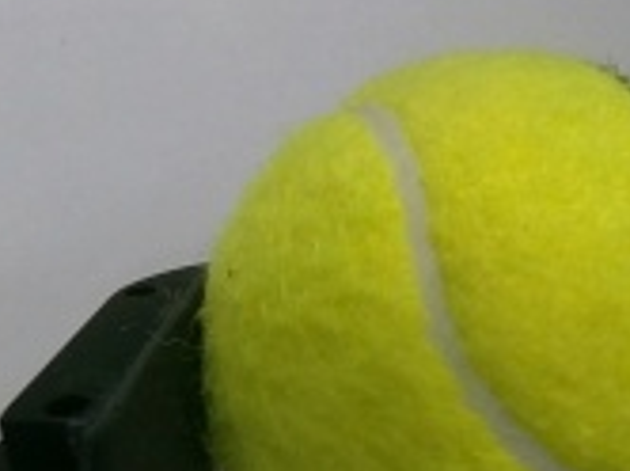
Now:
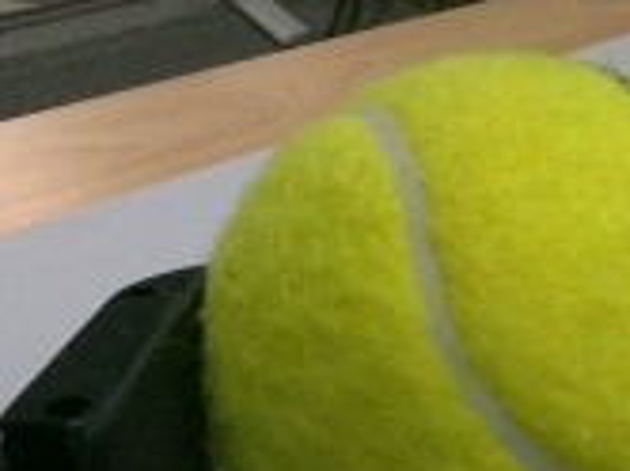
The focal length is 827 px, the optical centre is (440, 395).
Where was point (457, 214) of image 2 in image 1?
moved
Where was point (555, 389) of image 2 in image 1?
moved
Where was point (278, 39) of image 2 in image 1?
out of view
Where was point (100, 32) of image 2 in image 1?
out of view
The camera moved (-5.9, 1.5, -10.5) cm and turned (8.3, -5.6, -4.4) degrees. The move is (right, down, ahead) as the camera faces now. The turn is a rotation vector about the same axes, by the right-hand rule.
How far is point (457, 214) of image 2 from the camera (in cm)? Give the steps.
Match in image 1: it moved, so can't triangulate
Depth ≈ 7.4 cm
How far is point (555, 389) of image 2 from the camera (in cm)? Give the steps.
Match in image 1: it moved, so can't triangulate
Depth ≈ 7.2 cm
